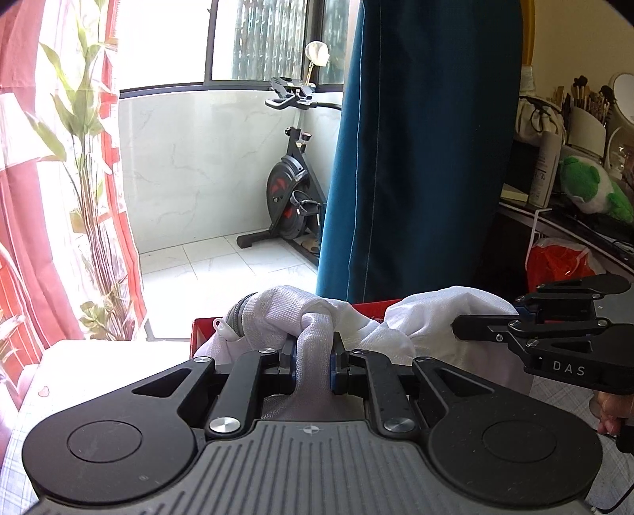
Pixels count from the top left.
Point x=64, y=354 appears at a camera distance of 35.5cm.
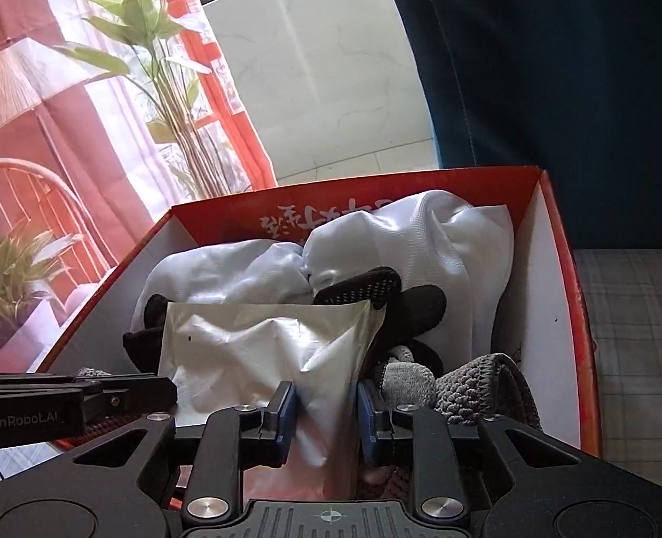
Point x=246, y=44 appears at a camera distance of 167.5cm.
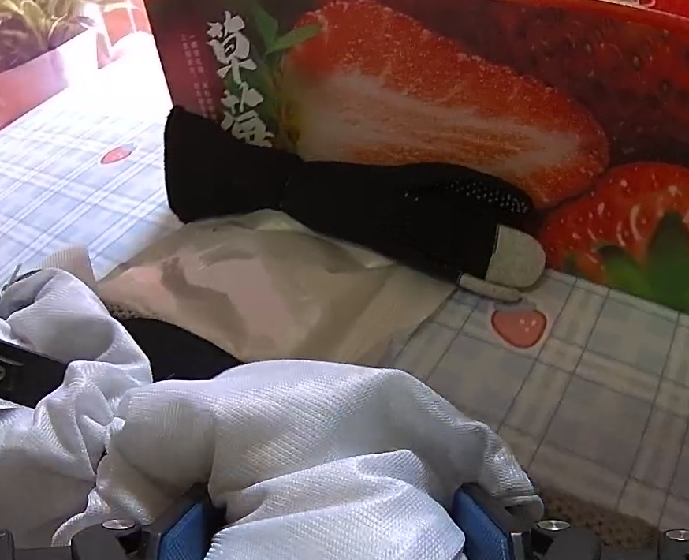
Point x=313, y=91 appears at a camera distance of 27.4cm.
